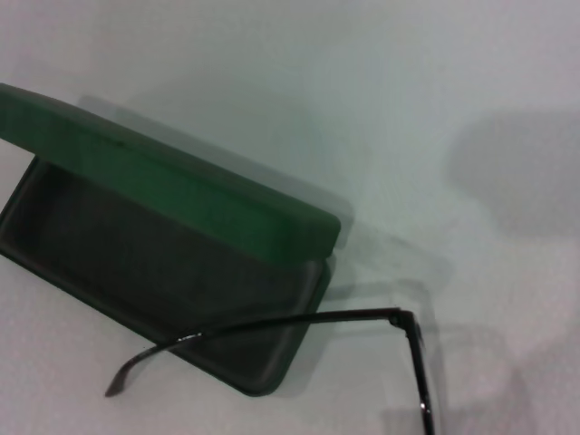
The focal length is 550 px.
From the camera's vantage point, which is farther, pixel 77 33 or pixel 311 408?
pixel 77 33

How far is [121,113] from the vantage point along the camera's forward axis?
28.9 cm

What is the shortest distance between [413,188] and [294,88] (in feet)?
0.259

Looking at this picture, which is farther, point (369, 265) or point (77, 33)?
point (77, 33)

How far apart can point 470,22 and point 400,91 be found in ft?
0.154

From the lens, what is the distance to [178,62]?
293 millimetres

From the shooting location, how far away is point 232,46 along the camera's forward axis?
0.947 feet

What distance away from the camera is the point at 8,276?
290 millimetres

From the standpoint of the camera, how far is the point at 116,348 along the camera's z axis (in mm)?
266

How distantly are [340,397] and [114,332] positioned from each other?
4.49 inches

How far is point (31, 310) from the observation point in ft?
0.924

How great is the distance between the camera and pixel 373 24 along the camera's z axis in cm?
27.3

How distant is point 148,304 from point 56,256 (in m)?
0.057

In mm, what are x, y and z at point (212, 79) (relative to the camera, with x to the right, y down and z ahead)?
(-43, -73, 286)

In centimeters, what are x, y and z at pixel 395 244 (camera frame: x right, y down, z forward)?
(4.3, 1.1, 23.8)

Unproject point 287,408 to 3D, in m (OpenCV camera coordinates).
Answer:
(-0.004, 0.081, 0.236)

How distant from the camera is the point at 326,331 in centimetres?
23.9

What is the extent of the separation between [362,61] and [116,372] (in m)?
0.191

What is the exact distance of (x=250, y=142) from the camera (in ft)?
0.888

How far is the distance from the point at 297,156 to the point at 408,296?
0.085 m
